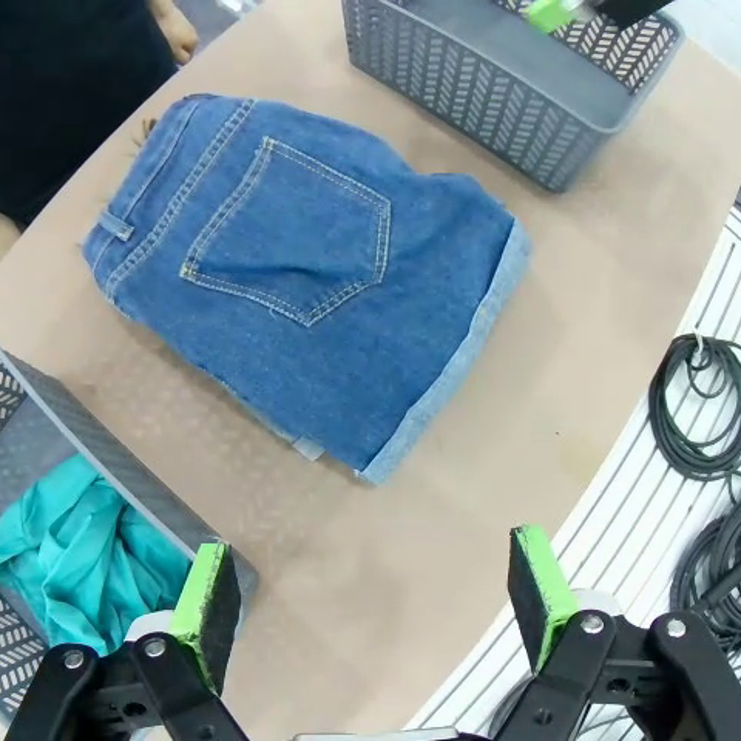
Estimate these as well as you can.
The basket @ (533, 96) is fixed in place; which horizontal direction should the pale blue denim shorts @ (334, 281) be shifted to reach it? Right
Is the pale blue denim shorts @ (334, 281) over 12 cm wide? Yes
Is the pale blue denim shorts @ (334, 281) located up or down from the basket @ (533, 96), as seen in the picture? Down
